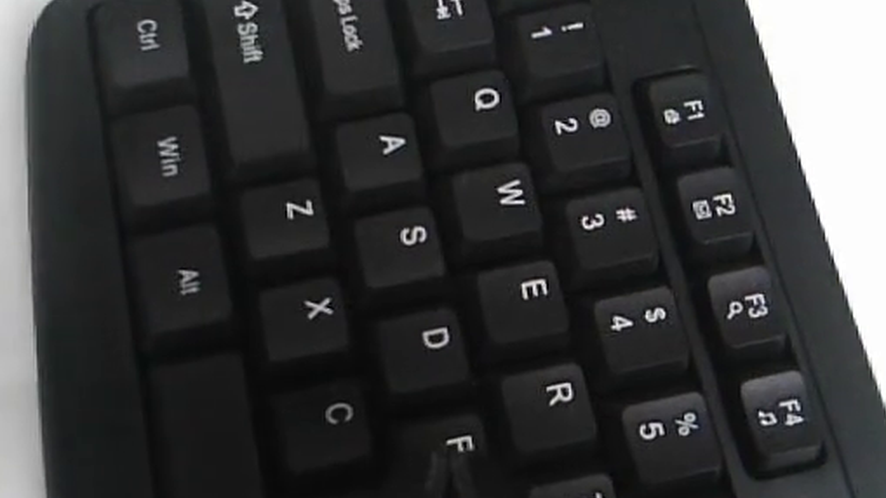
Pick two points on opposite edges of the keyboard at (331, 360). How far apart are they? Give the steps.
True size ≈ 14.4 cm
Edge pixels: (40, 368), (861, 348)
Size in the image = √((861 - 40)² + (368 - 348)²) = 821 px
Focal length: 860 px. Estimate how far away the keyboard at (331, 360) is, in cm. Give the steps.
Distance from the camera = focal length · true size / size in the image = 860 · 14.4 / 821 = 15.1 cm
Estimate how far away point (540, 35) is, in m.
0.16
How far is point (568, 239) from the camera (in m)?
0.15
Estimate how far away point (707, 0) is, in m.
0.17
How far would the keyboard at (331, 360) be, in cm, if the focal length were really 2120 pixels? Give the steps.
Distance from the camera = focal length · true size / size in the image = 2120 · 14.4 / 821 = 37.2 cm
